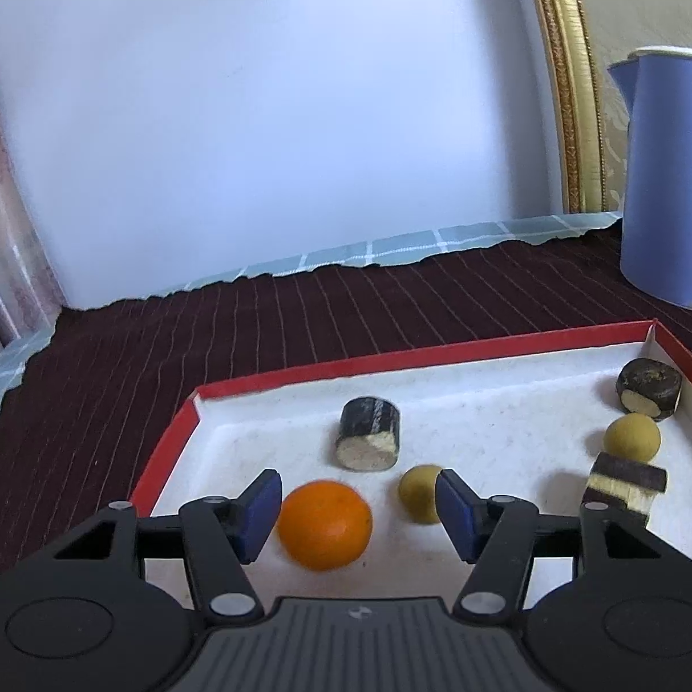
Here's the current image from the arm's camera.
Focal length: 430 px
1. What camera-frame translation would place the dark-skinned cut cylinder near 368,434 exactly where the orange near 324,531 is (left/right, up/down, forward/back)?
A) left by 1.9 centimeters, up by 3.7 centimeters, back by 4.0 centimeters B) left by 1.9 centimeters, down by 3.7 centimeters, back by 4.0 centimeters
B)
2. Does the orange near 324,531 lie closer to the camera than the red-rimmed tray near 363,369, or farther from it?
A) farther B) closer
B)
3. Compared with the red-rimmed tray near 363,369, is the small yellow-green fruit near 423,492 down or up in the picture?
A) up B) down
B)
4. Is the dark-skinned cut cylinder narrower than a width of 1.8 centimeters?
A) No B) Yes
A)
